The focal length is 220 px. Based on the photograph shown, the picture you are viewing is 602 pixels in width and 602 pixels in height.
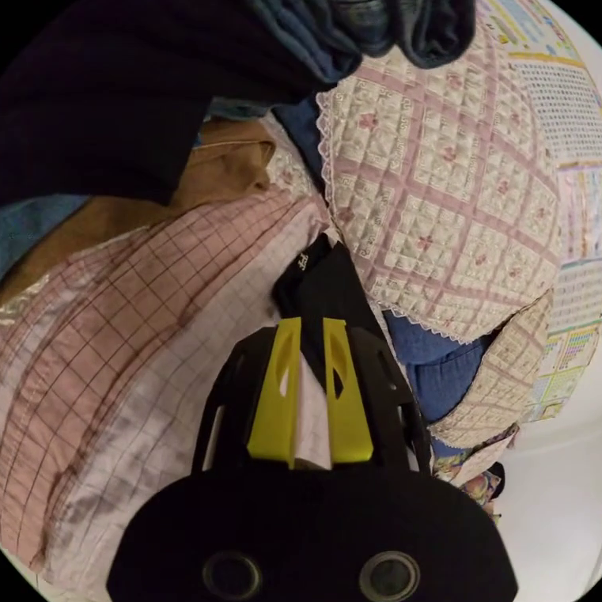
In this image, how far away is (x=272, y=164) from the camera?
0.661 meters

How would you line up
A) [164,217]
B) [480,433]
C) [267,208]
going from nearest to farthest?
[164,217]
[267,208]
[480,433]

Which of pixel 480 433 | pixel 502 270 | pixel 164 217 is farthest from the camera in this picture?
pixel 480 433

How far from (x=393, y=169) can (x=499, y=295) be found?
2.784ft

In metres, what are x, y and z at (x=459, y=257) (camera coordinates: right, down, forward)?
(0.651, -0.196, 0.783)

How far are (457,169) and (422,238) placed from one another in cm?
30.5

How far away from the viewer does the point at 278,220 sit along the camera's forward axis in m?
0.602

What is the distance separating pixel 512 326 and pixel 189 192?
1.718 m

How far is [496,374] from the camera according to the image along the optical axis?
44.87 inches

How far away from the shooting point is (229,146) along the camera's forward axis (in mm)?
456

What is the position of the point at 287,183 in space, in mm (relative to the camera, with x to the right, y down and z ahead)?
(-48, -397, 703)

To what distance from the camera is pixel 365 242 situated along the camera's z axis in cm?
85.0

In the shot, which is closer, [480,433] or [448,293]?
[448,293]

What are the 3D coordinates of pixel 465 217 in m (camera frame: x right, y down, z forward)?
(0.630, -0.341, 0.700)

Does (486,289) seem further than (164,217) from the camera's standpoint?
Yes

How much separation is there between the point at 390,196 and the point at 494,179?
463mm

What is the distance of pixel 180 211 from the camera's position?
1.207 ft

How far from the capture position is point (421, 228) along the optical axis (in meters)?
0.755

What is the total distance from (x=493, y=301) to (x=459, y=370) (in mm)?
557

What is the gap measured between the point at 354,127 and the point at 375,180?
20.2 centimetres

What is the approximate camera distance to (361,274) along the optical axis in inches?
36.36

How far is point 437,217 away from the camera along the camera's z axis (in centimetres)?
72.1

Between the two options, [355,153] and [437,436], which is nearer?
[355,153]
